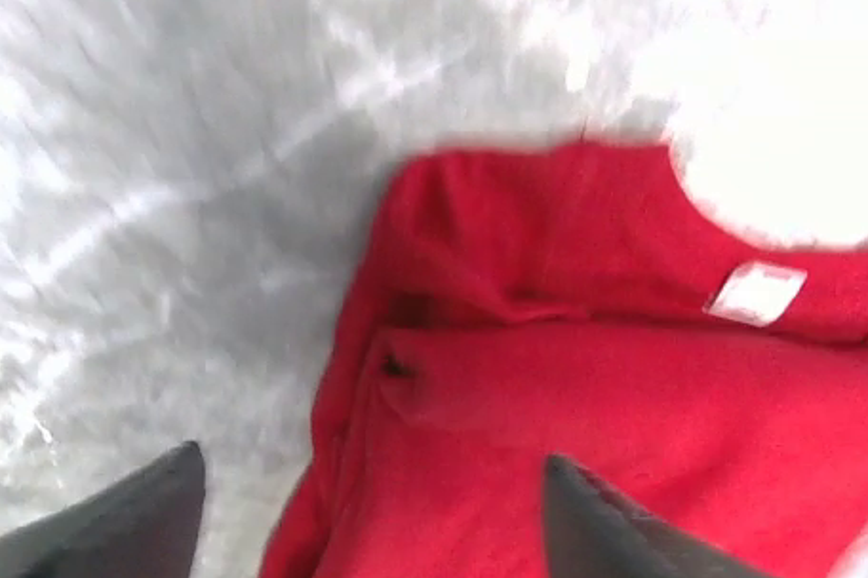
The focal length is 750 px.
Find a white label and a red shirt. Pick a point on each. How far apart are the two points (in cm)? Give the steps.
White label: at (760, 289), depth ≈ 26.3 cm
Red shirt: at (524, 318), depth ≈ 21.1 cm
Difference in the image plane ≈ 9.4 cm
Depth difference = 26.3 − 21.1 = 5.2 cm
Total distance = √(difference in the image plane² + depth difference²) = √(9.4² + 5.2²) = 10.7 cm
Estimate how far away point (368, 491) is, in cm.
23.0
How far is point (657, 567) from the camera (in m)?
0.089
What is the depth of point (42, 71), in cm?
16.4
